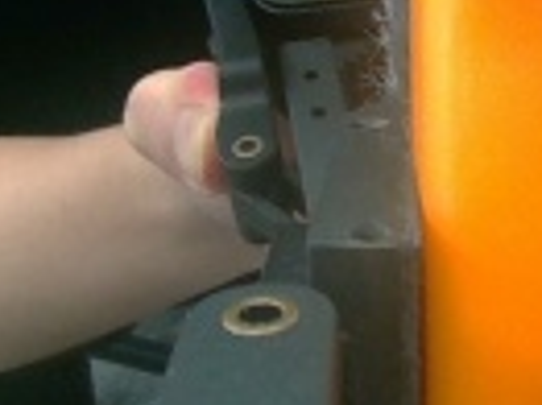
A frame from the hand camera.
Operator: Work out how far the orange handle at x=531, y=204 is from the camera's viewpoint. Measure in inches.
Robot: 3.0 inches
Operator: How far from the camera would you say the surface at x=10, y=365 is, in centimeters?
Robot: 39.3 centimeters
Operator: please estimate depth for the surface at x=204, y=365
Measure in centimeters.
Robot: 6.9 centimeters
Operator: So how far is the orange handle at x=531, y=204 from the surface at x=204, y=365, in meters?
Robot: 0.030 meters
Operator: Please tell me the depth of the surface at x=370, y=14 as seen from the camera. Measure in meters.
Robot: 0.172 meters
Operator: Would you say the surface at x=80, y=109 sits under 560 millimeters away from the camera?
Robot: no
